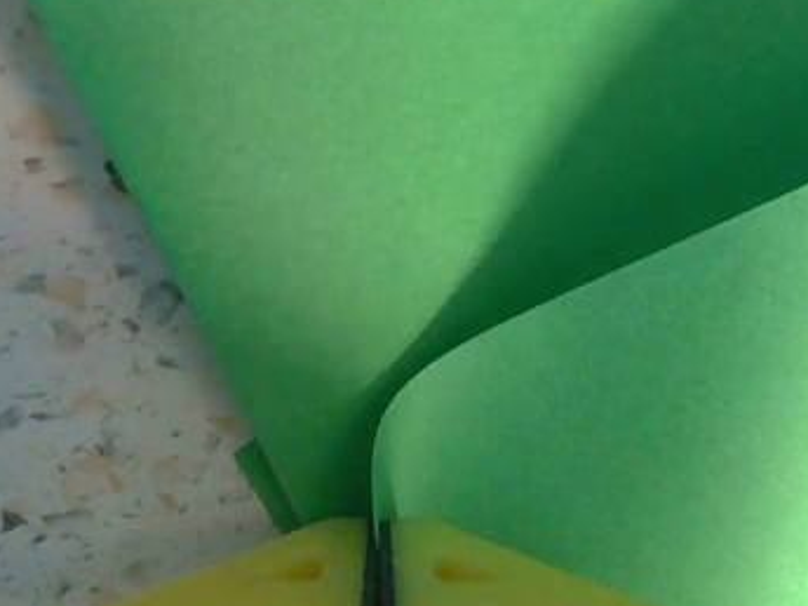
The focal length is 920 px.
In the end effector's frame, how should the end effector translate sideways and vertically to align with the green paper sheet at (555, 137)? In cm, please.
Right by 2cm / up by 4cm.
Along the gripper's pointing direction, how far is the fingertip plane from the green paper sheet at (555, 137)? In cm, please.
2cm.
